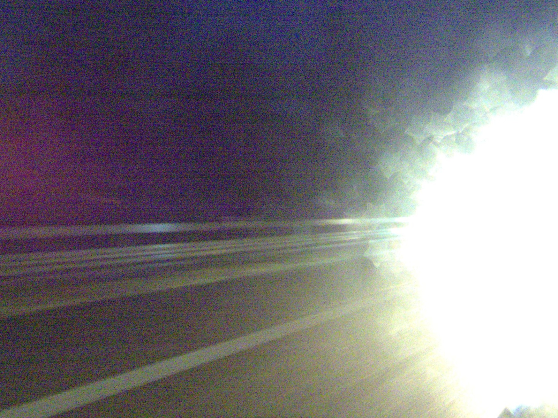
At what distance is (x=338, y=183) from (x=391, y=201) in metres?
4.03

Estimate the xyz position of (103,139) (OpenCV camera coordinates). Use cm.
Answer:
(-594, -226, 1144)

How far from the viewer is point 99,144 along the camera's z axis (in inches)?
465

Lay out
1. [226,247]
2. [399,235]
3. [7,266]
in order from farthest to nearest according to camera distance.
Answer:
[399,235], [226,247], [7,266]

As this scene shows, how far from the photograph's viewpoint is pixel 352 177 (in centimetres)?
2149

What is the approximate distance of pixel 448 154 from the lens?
3051cm

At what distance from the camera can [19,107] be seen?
8.25 meters

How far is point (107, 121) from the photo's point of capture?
1177cm

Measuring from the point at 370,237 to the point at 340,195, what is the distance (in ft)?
17.7

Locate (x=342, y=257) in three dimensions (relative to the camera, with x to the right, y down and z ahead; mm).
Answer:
(1875, 1389, 10338)

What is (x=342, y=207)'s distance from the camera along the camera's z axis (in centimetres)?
2045

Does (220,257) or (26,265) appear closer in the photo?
(26,265)

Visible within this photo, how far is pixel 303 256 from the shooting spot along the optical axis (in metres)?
9.74

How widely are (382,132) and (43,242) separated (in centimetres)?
1709

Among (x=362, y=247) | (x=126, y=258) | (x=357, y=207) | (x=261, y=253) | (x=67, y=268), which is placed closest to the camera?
(x=67, y=268)

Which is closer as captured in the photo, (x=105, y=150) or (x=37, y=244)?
(x=37, y=244)

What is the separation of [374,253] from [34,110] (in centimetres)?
1101

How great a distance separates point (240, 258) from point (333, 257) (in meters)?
2.87

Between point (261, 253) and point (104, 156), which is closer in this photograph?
point (261, 253)

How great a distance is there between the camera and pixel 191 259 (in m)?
7.70

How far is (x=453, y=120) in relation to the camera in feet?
99.6

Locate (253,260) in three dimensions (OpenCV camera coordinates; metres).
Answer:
(-0.67, 1.30, 9.04)

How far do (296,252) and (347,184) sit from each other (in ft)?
33.0
